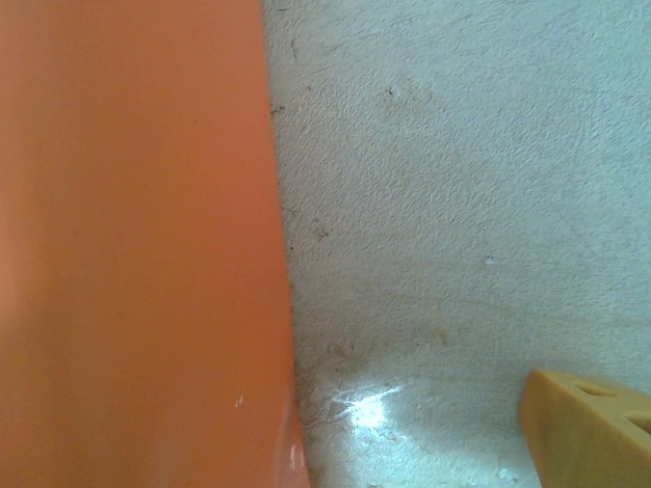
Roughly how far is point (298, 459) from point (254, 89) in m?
0.093

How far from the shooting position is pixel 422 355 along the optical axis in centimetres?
9.8

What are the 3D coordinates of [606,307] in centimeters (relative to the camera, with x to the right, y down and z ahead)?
(6.1, 1.4, 8.8)

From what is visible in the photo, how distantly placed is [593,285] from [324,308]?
0.196ft

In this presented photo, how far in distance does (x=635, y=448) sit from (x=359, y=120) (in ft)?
0.255

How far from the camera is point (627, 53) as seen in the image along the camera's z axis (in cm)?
8.1

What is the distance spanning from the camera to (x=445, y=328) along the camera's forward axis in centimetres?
9.6

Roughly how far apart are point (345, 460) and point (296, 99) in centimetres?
9.2

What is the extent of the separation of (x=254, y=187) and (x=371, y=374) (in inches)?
2.11

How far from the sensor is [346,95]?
93mm

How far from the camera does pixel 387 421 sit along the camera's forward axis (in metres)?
0.102

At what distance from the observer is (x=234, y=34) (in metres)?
0.089

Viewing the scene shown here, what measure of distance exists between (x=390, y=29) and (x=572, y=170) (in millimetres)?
50

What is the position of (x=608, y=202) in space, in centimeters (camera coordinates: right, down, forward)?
(5.9, -0.9, 8.5)

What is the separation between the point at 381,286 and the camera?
0.321 ft

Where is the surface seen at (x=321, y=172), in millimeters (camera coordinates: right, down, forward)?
(-1, -17, 97)

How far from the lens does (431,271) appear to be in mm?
95

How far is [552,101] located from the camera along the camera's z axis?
0.278ft
